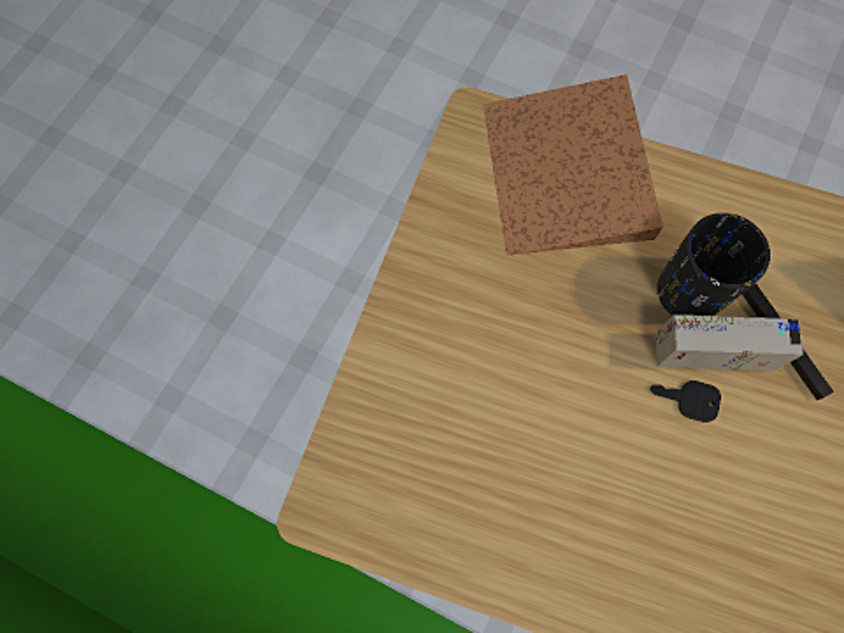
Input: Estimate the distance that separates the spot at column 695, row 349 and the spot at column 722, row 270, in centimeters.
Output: 7
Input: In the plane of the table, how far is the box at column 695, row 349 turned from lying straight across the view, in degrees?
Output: 3
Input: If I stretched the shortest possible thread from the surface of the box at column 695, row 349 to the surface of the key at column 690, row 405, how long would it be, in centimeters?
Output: 1
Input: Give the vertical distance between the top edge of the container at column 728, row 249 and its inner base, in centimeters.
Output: 6
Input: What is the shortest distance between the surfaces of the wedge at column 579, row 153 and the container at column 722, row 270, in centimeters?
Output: 2
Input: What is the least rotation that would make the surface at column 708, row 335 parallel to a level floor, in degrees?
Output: 0
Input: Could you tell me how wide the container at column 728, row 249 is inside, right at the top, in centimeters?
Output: 4
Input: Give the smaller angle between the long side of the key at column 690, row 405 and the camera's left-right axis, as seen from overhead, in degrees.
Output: 18
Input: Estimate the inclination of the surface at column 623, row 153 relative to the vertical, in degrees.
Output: 80
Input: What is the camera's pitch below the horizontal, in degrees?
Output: 70
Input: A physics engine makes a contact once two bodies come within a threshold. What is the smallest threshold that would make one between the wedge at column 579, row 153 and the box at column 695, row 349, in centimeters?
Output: 7
